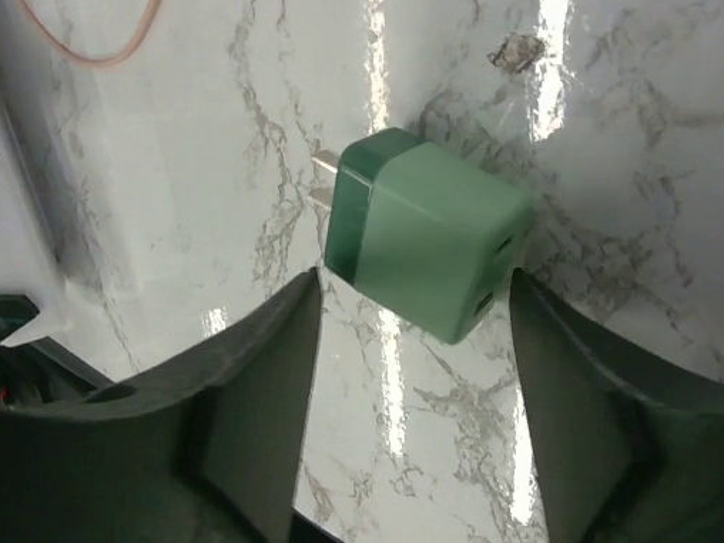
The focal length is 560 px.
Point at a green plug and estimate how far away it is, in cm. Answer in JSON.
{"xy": [426, 234], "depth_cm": 12.5}
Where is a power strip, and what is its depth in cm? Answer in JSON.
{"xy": [12, 260], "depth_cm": 26.8}
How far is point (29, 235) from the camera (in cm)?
27.1
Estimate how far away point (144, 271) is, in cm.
28.2
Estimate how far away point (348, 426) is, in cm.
22.4
